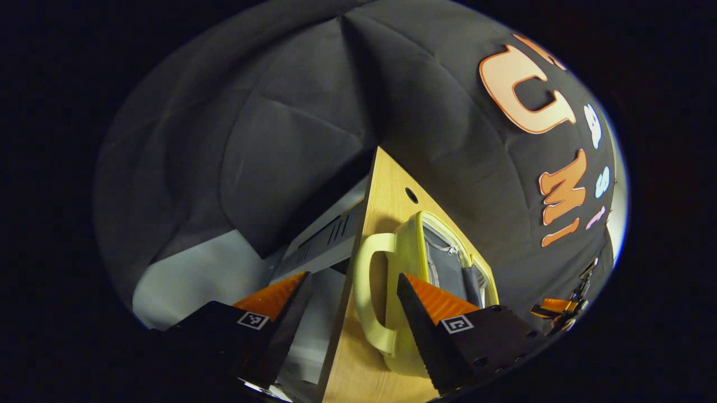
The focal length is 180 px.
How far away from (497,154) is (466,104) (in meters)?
0.195

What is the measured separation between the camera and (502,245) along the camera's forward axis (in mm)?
623

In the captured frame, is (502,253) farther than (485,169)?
Yes

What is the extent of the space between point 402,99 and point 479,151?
28.5 cm

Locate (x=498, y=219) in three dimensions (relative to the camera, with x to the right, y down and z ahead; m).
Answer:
(0.562, 0.066, 0.552)

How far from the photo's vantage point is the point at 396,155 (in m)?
0.535

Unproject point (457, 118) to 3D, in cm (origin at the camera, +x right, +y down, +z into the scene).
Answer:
(27.7, -27.0, 38.4)

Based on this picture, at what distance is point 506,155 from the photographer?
1.257 feet

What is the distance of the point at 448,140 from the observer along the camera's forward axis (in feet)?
1.460

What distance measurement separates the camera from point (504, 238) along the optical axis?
592 mm

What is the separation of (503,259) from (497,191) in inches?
20.62

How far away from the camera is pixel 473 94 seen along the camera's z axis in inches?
12.13

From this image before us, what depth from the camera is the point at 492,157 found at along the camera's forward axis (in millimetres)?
414

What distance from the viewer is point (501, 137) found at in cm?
35.5

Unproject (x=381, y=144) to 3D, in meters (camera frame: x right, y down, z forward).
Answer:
(0.075, -0.212, 0.520)

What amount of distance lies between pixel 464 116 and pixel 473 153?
13.5 centimetres

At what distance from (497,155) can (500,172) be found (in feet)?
0.219

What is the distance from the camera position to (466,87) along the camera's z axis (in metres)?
0.302

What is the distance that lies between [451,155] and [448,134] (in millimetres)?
81
